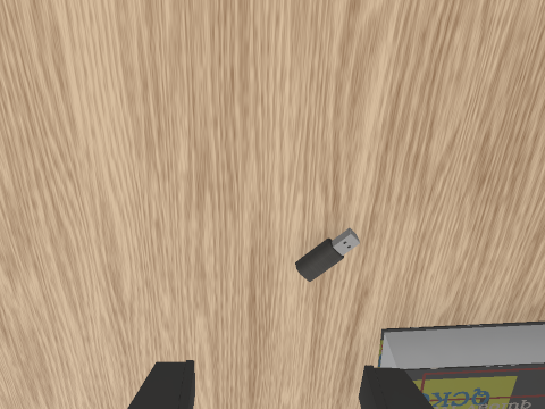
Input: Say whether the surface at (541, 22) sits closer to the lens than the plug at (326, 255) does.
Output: yes
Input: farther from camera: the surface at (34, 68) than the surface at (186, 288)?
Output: no
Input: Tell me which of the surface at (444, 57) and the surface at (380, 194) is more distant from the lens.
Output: The farther one is the surface at (380, 194).
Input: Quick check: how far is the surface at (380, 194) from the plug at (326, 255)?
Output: roughly 0.04 m
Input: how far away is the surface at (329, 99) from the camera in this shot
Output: Depth: 0.21 m.
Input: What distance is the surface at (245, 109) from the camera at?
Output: I'd say 0.21 m.
